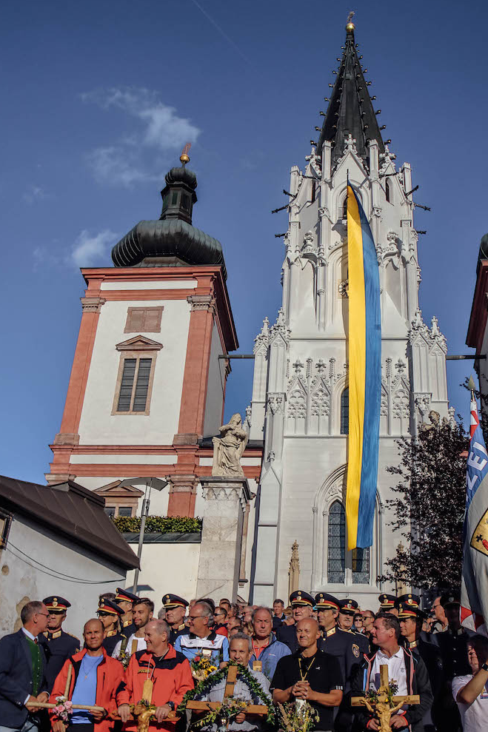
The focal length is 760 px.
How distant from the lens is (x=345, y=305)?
30.3 metres

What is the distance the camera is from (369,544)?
2213cm

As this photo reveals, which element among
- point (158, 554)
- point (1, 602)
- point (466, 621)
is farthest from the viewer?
point (158, 554)

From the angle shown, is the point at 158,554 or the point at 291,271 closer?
the point at 158,554

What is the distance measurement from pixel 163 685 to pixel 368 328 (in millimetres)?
19965

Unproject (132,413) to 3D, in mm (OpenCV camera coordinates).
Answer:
(-4382, 1868, 30050)

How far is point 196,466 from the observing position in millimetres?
28322

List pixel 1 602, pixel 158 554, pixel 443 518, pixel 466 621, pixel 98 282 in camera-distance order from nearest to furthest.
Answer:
pixel 466 621 → pixel 1 602 → pixel 443 518 → pixel 158 554 → pixel 98 282

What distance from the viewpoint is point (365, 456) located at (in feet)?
75.9

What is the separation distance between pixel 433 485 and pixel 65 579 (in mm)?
8348

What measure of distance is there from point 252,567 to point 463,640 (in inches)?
685

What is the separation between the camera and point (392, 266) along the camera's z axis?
31223 millimetres

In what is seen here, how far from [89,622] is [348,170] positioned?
3120 centimetres

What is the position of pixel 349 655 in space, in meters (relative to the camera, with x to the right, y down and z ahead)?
(1.02, 2.82, 7.29)

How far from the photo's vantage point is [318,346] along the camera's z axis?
96.5 feet

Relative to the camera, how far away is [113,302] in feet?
108

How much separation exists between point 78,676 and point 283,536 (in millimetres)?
19590

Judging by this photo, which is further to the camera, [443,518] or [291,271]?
[291,271]

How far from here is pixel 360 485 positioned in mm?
22769

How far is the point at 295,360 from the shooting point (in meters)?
29.0

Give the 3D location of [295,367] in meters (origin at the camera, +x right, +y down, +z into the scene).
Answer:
(1.95, 0.06, 28.84)

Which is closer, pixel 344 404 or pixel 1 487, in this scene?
pixel 1 487

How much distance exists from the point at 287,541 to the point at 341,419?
5061 millimetres
